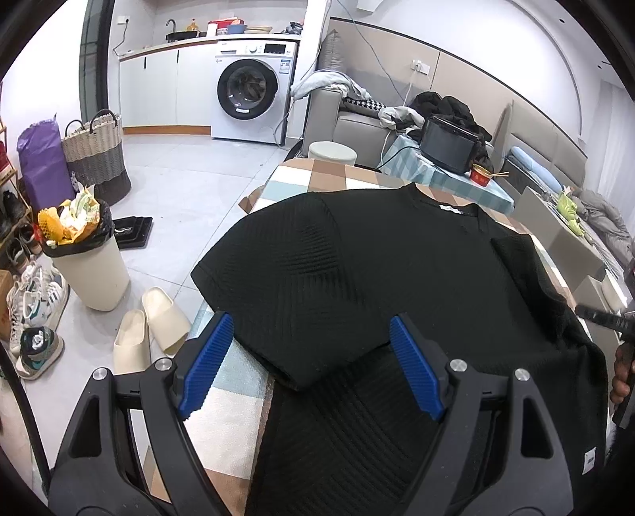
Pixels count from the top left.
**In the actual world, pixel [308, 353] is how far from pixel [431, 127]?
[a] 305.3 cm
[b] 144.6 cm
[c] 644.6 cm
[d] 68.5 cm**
b

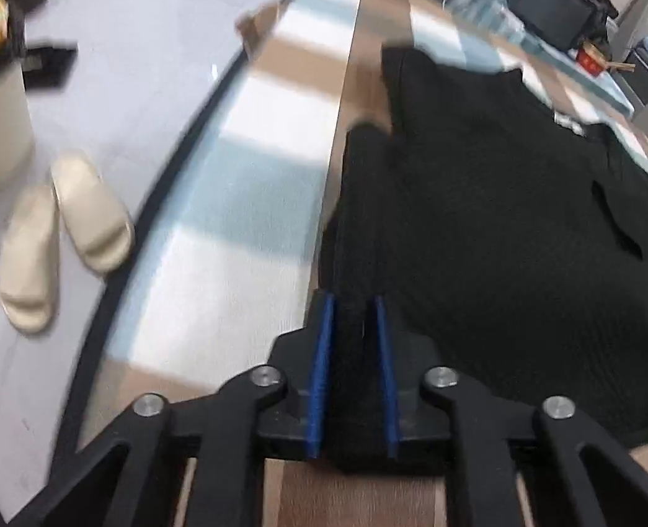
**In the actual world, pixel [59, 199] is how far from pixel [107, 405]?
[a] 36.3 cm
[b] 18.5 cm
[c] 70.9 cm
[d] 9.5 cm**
c

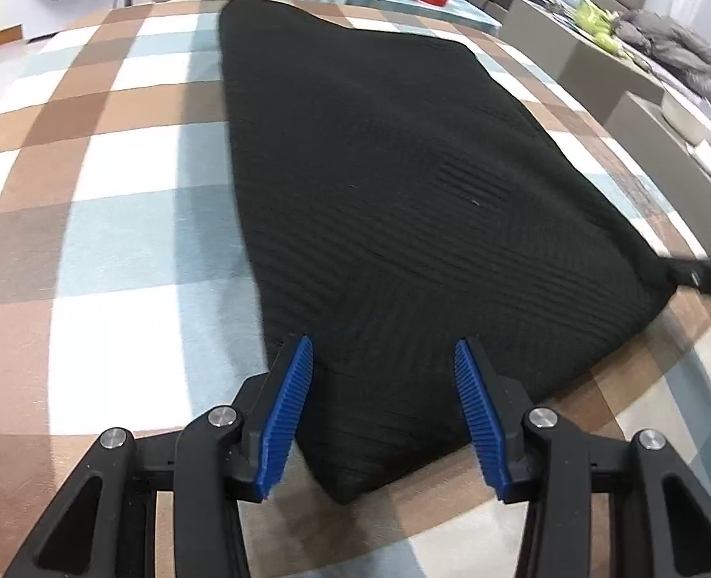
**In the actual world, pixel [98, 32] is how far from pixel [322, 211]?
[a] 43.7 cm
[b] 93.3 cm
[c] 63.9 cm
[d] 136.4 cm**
a

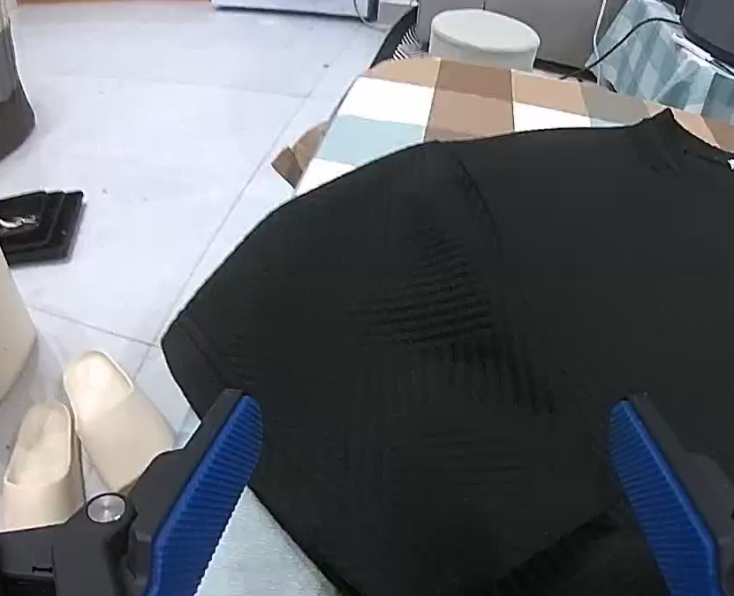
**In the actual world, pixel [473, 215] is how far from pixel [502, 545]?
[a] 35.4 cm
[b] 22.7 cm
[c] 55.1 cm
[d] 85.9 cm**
b

